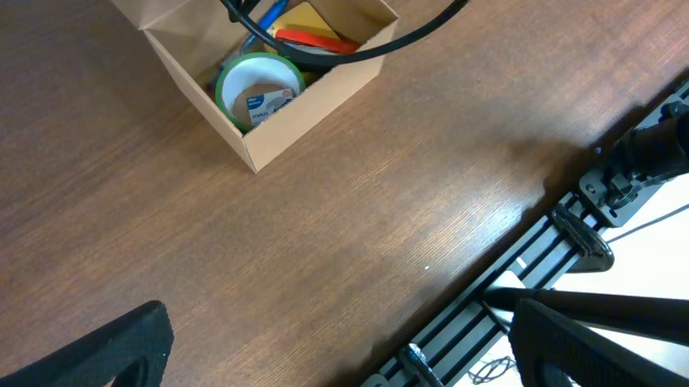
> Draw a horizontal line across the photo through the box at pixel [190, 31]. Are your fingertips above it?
no
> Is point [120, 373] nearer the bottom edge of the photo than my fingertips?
yes
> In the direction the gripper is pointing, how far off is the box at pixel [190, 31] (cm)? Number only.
30.1
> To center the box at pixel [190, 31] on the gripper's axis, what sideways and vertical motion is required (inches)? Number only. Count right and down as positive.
(-5.9, -2.6)
